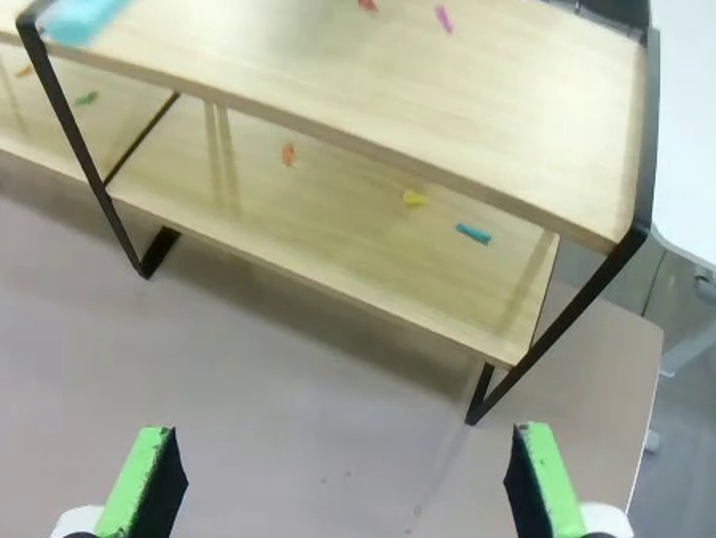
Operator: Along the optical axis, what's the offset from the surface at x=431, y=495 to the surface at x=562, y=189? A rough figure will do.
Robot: -24 cm
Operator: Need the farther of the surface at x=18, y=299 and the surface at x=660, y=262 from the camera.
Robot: The surface at x=660, y=262
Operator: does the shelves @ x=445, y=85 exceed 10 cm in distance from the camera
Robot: Yes
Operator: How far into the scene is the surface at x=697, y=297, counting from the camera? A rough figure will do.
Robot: 163 cm
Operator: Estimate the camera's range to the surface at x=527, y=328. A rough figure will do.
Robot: 46 cm
